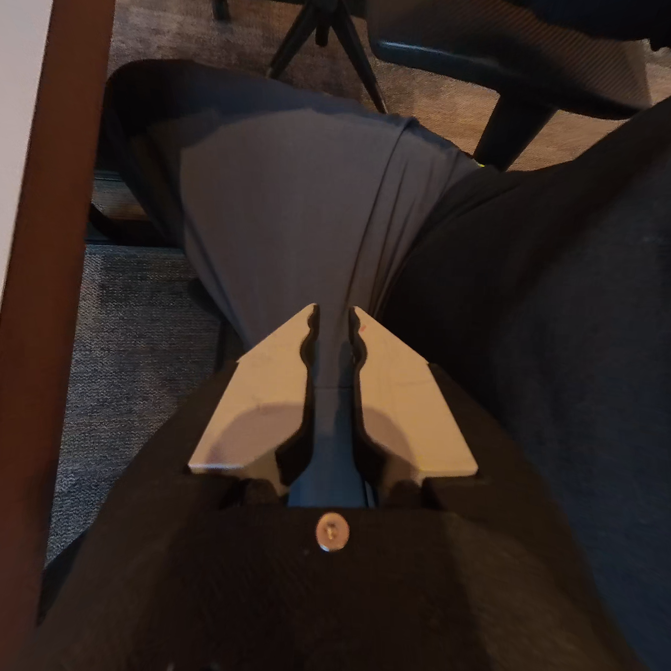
distance camera the surface at column 456, row 9
I need it in inches. Round it. -> 8
distance camera the surface at column 255, row 350
I need it in inches. Round it. -> 4
distance camera the surface at column 35, row 406
I need it in inches. Round it. -> 4
